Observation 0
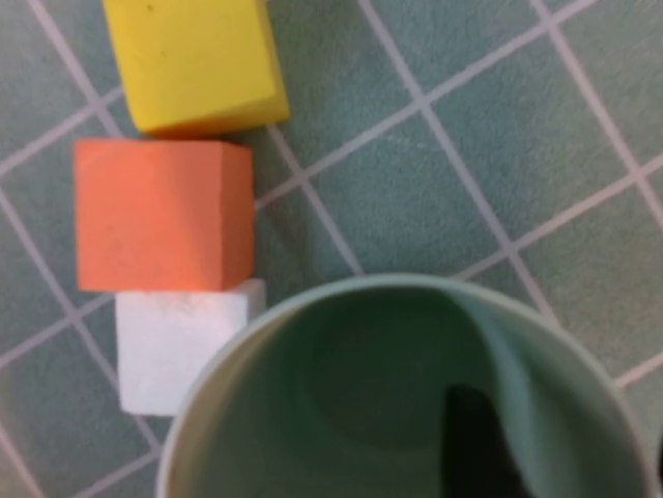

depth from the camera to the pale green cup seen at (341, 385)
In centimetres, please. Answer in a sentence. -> It's roughly 19.7 cm from the lens.
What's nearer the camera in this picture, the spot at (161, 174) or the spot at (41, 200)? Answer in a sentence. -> The closer one is the spot at (161, 174).
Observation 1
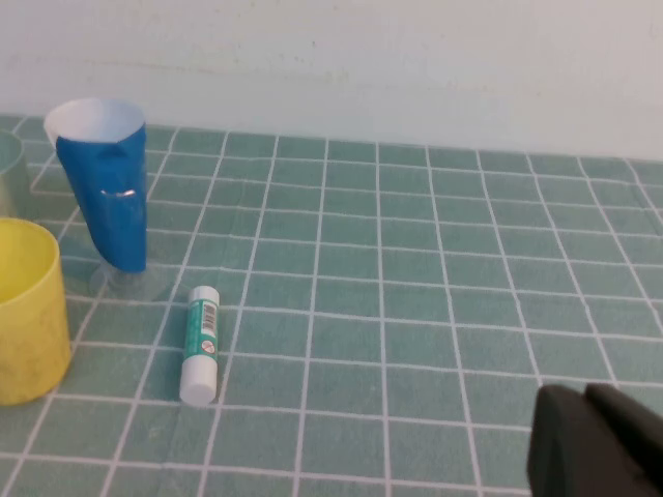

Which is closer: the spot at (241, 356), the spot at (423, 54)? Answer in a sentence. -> The nearer one is the spot at (241, 356).
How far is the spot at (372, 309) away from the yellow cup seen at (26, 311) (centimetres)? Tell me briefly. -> Looks like 22.4 cm.
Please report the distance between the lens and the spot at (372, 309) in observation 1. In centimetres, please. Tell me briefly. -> 44.4 cm or so.
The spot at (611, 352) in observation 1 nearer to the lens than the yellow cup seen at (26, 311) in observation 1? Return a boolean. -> False
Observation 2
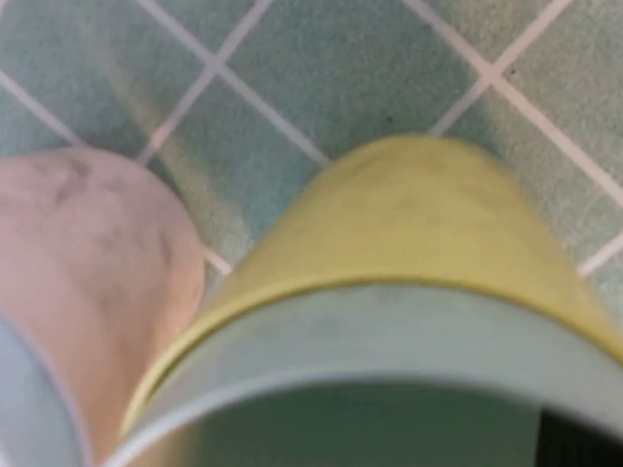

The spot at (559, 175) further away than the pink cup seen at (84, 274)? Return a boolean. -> True
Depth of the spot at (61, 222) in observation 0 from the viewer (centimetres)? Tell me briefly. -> About 20.7 cm from the camera.
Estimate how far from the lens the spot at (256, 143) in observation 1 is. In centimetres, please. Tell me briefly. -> Estimated at 61.2 cm.
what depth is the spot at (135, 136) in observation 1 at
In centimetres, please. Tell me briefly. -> Around 36.1 cm.
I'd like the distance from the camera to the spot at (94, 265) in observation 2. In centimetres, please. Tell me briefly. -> 13.3 cm.
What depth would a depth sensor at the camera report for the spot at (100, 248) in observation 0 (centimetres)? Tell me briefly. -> 16.8 cm from the camera.
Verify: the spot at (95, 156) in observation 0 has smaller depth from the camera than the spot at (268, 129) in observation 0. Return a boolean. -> True
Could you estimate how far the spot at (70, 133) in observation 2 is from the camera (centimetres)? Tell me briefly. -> 20.0 cm or so.
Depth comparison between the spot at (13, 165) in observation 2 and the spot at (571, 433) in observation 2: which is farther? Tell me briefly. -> The spot at (13, 165) in observation 2.
